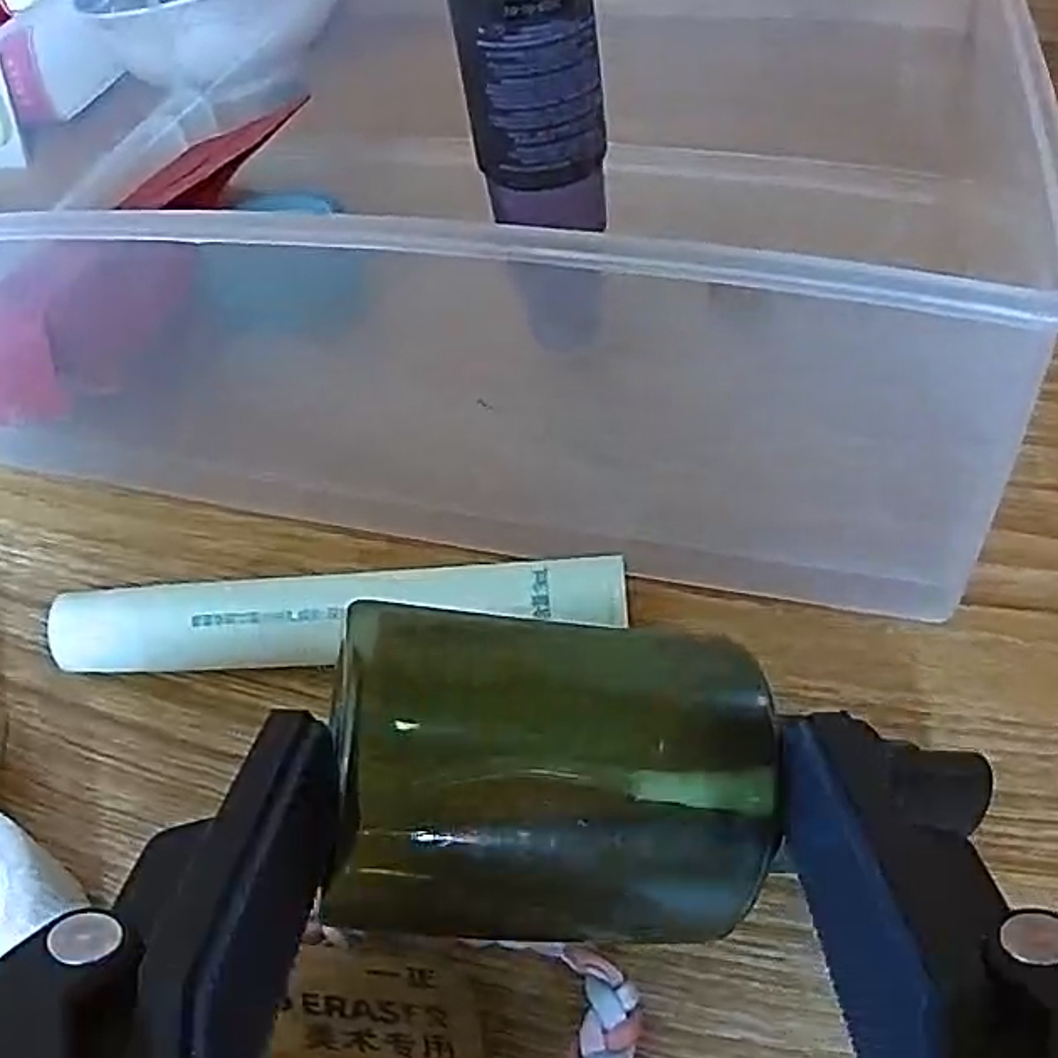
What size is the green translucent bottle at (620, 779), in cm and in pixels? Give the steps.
True span ≈ 4.8 cm
Edges: (341, 765), (776, 788)
Span in the image = sqrt((776 - 341)^2 + (788 - 765)^2) = 436 px
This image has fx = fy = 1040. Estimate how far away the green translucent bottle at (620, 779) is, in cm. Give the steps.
Distance from the camera = focal length * true span / span in the image = 1040 * 4.8 / 436 = 11.4 cm
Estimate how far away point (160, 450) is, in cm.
20.1
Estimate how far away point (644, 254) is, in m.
0.130
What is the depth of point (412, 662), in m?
0.112
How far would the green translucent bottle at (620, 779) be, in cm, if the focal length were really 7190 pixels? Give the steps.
Distance from the camera = focal length * true span / span in the image = 7190 * 4.8 / 436 = 79.2 cm
